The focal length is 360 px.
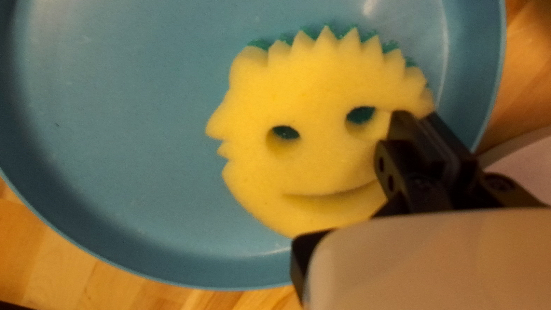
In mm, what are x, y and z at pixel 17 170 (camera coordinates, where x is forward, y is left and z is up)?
(182, 132, -8)

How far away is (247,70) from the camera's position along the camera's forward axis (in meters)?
0.143

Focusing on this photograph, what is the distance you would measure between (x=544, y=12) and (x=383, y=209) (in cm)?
15.9

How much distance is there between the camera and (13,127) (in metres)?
0.179

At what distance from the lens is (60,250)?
0.774 ft

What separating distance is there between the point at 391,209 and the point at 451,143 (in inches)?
1.46

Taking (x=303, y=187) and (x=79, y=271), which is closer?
(x=303, y=187)

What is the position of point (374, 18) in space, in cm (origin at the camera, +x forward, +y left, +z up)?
(17.7, -4.8, 6.7)

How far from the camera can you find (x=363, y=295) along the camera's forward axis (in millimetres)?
66

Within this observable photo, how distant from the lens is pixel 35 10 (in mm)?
161

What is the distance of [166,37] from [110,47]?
28 mm

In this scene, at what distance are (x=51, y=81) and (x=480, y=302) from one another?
0.643 ft

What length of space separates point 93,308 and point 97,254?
0.286ft

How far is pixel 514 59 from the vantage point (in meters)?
0.198

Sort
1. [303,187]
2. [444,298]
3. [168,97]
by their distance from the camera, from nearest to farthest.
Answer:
[444,298] < [303,187] < [168,97]

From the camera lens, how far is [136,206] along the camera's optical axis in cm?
21.9

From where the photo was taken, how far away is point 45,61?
172 mm

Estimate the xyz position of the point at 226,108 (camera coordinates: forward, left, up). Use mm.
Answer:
(151, 20, 20)

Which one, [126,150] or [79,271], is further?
[79,271]

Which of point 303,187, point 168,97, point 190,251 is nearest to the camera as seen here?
point 303,187

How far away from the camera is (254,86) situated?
0.478ft

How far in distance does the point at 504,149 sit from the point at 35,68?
25.0cm

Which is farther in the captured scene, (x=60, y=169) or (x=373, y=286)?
(x=60, y=169)
